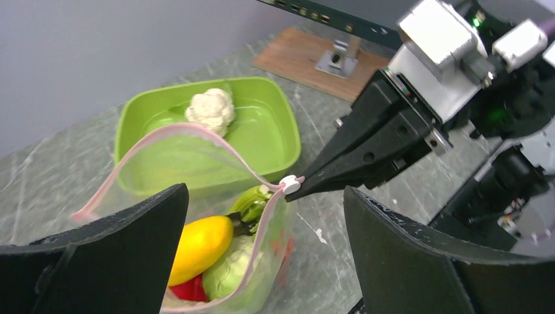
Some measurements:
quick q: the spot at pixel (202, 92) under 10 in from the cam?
No
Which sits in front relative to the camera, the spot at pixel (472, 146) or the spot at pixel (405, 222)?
spot at pixel (405, 222)
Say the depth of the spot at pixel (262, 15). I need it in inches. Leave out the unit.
33.8
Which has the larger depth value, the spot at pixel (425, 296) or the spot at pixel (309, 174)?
spot at pixel (309, 174)
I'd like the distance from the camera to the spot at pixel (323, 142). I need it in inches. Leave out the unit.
26.4
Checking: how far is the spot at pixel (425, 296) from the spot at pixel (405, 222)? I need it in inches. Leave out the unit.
1.2
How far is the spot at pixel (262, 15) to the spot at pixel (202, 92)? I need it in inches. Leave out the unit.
14.3
